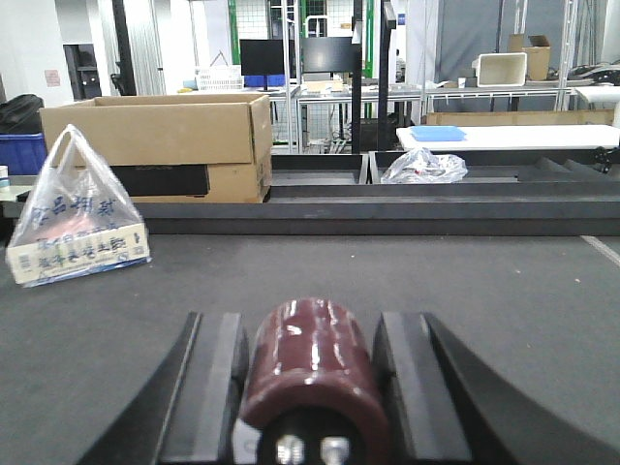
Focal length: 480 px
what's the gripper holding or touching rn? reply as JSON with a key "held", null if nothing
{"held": "glossy dark maroon rounded object"}
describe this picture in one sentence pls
A wrist-camera view looks across a dark work surface in a workshop or lab, with boxes and plastic bags nearby and benches and monitors in the background.
What's the distance from my viewpoint to pixel (500, 406), in metres? Roughly is fine. Reply in plain English.
0.08 meters from the camera.
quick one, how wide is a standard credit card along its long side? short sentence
A standard credit card is about 85.6 mm along its long side.
From the camera, how far is pixel (508, 332), in metres? Roughly is fine. Reply in plain English.
The camera is 0.68 meters from pixel (508, 332).
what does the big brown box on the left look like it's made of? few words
Brown cardboard.
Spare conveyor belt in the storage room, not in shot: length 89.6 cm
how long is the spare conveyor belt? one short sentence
The spare conveyor belt is 89.6 cm long.
